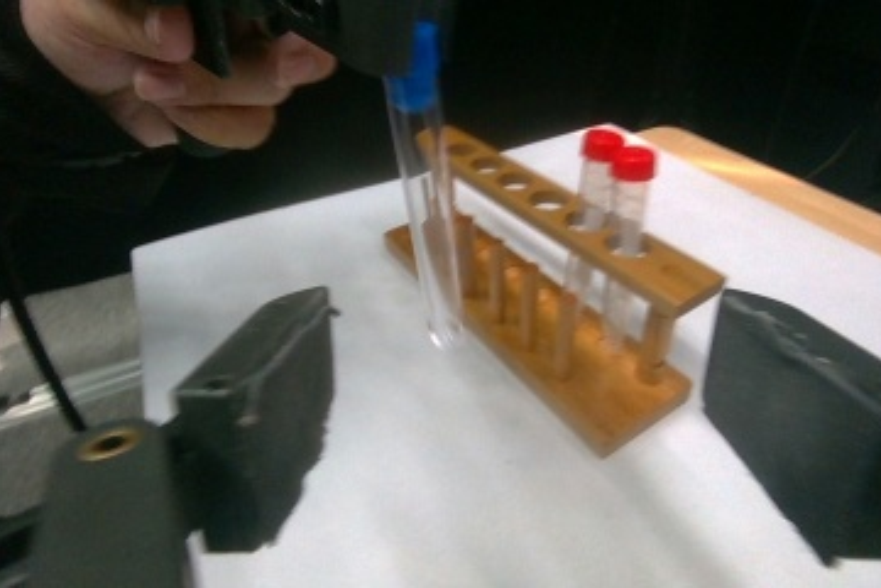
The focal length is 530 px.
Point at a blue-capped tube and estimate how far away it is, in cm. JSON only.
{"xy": [412, 91], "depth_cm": 13.7}
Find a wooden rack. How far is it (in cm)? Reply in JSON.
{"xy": [613, 388], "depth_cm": 28.6}
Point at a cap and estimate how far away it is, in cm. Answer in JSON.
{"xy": [635, 158], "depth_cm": 24.0}
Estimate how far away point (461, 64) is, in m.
1.292
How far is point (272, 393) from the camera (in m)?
0.072
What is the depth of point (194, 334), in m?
0.359
